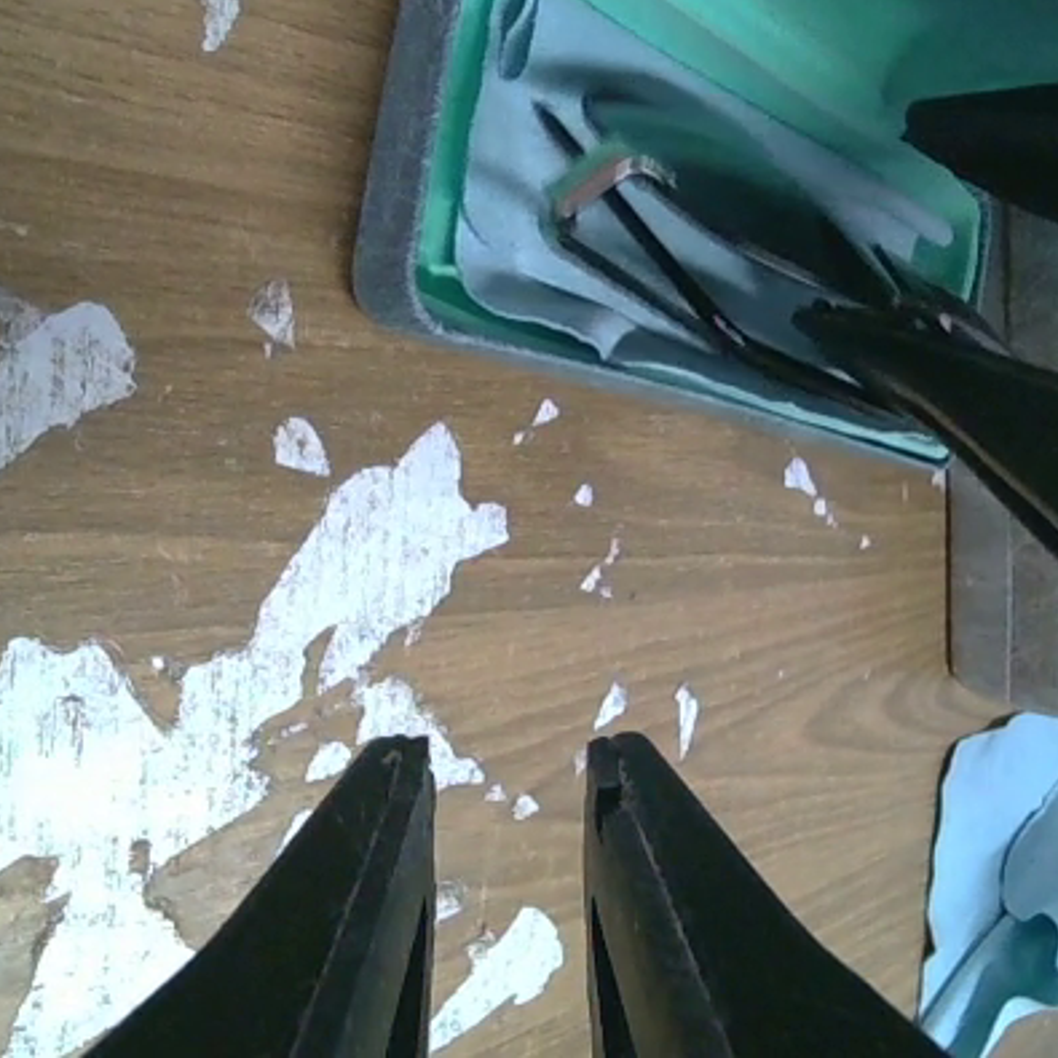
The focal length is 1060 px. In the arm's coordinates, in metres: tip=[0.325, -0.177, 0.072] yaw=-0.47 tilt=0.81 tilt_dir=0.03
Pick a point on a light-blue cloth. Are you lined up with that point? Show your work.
Light-blue cloth: pixel (1008, 775)
Where the gripper would land if lowered vertically: (200, 654)
Error right in the picture ≈ 0.263 m
Error up in the picture ≈ -0.096 m
Picture right, in the arm's axes = (cos(yaw), sin(yaw)) = (cos(-0.47), sin(-0.47)) = (0.892, -0.453)
Picture up, in the arm's axes = (-sin(yaw), cos(yaw)) = (0.453, 0.892)
Move = error right * picture right + error up * picture up = 0.263 * (0.892, -0.453) + (-0.096) * (0.453, 0.892) = (0.191, -0.205) m
New position = tip + move = (0.325, -0.177) + (0.191, -0.205) = (0.516, -0.382) m
Length of the move = sqrt(0.191^2 + (-0.205)^2) = 0.280 m
Lined up (within 0.02 m)? 0.280 >= 0.02, so no
